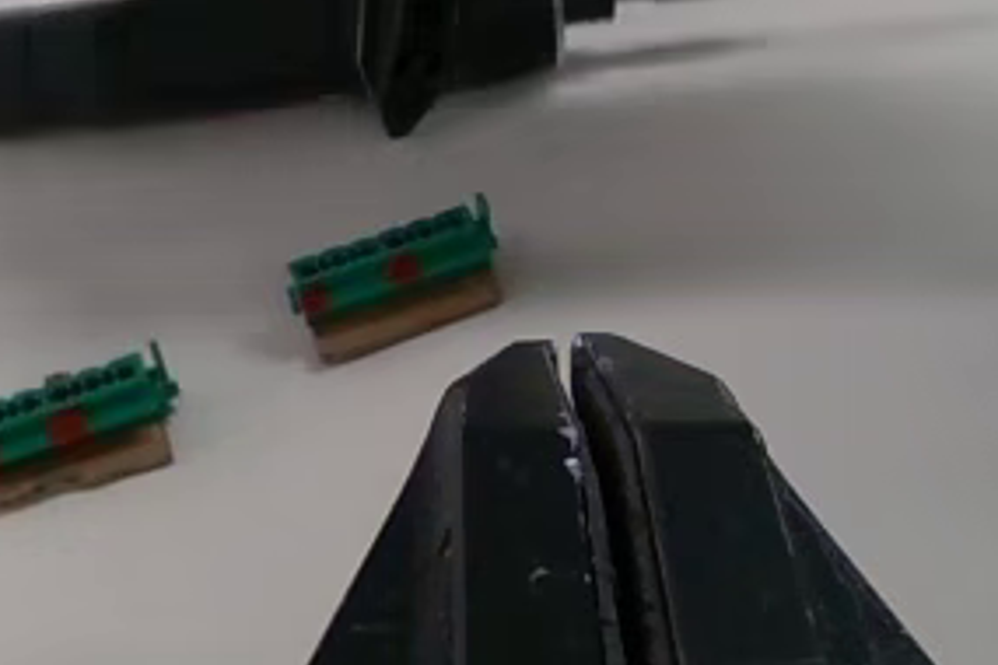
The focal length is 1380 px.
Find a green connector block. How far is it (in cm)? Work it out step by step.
Pixel: (449, 243)
Opposite edges: (289, 300), (490, 230)
Apparent size = sqrt((490 - 289)^2 + (300 - 230)^2) = 213 px
Physical size ≈ 4.8 cm
Distance from the camera = focal length * physical size / apparent size = 1380 * 4.8 / 213 = 31.1 cm
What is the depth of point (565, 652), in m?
0.063
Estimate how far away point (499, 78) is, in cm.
37.5
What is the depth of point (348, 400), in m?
0.305
